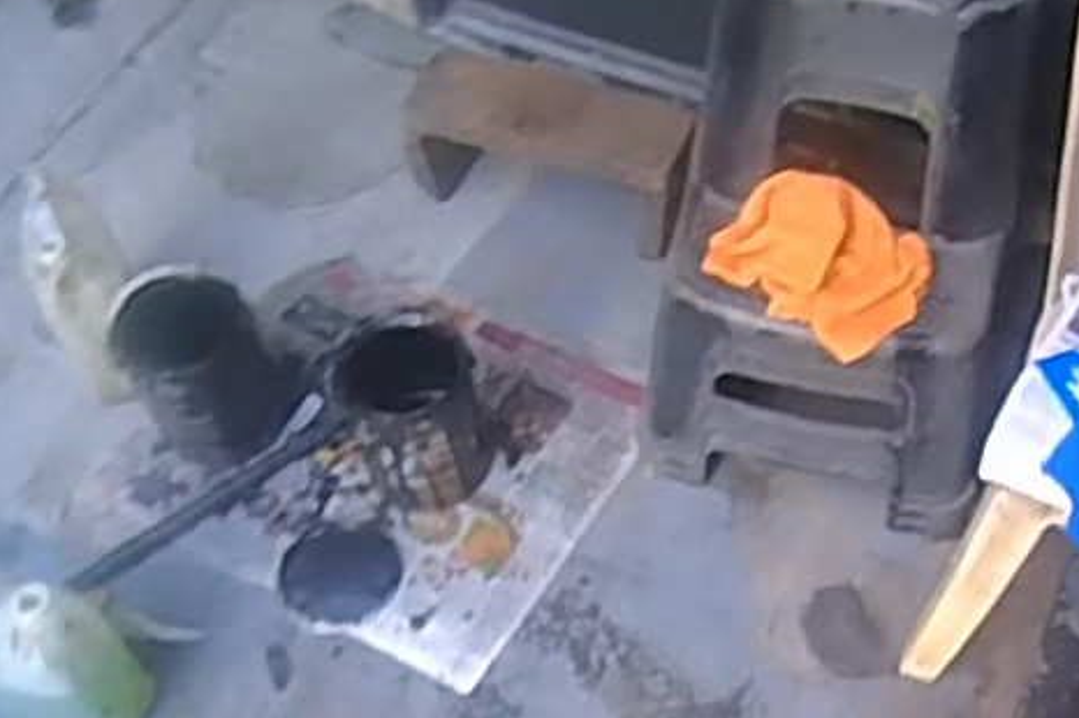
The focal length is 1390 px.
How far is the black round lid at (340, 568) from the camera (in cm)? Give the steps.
Edge pixels: (277, 573), (404, 573)
Actual span ≈ 15.9 cm
Apparent span = 404 − 277 = 127 px
Depth = focal length × actual span / apparent span = 1390 × 15.9 / 127 = 174.0 cm
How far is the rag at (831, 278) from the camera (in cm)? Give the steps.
Edge pixels: (743, 205), (915, 318)
Actual span ≈ 23.5 cm
Apparent span = √((915 − 743)² + (318 − 205)²) = 206 px
Depth = focal length × actual span / apparent span = 1390 × 23.5 / 206 = 158.6 cm
